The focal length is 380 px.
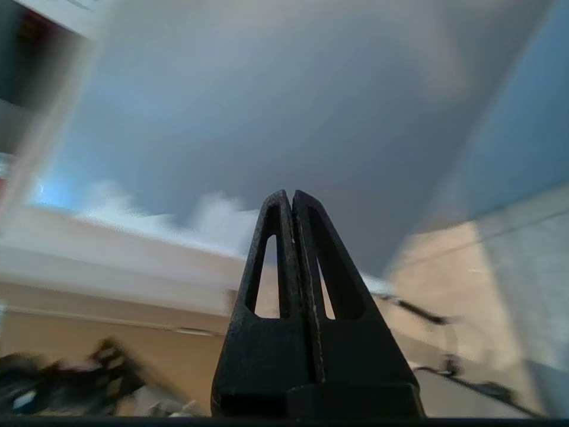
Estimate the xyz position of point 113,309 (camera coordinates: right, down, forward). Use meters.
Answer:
(-0.677, 0.380, 1.480)

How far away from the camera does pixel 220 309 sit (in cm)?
177.1

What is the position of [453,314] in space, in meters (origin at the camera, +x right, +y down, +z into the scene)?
(0.514, 0.310, 1.218)

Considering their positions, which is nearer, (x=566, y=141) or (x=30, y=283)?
(x=566, y=141)

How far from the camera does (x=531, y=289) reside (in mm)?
1074

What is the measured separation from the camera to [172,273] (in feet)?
5.13

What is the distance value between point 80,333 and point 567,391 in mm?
1468

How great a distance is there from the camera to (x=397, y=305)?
135.2 centimetres

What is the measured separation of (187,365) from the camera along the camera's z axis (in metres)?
1.47

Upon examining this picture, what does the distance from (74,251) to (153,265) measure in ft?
0.96

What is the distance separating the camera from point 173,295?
5.544ft

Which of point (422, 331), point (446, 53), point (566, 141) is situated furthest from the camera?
point (422, 331)

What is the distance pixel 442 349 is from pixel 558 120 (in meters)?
0.73

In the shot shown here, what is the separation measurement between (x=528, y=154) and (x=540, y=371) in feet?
1.85

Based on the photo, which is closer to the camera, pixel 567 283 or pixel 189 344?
pixel 567 283

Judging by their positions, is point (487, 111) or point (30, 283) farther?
point (30, 283)

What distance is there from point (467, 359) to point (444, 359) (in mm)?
74

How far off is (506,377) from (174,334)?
1.15 meters

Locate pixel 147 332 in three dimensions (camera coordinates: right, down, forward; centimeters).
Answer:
(-54.1, 46.7, 148.1)

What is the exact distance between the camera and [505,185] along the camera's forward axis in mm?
1039

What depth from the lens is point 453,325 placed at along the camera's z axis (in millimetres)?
1213

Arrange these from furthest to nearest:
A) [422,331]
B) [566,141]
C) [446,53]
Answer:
[422,331], [566,141], [446,53]

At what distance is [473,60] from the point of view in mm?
660
